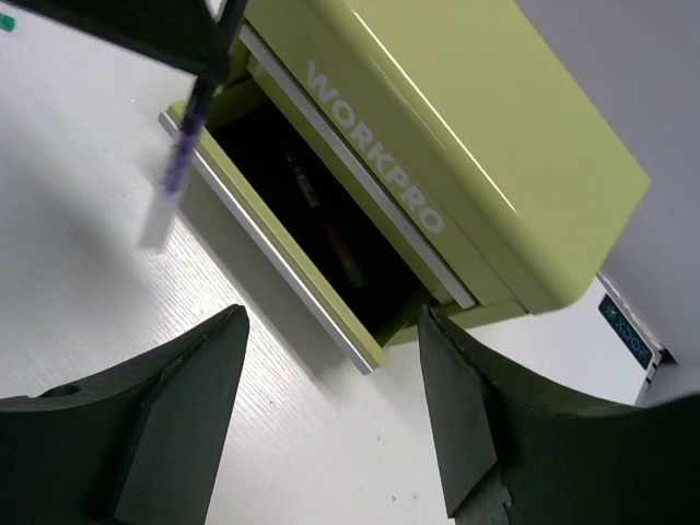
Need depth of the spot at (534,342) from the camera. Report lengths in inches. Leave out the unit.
19.3
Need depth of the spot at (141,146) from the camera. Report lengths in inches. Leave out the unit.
14.4
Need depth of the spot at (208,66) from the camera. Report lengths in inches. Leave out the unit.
6.5
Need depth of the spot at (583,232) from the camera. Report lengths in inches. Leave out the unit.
9.9
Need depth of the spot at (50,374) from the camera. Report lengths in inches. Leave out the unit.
11.7
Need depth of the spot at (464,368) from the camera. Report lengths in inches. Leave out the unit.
3.7
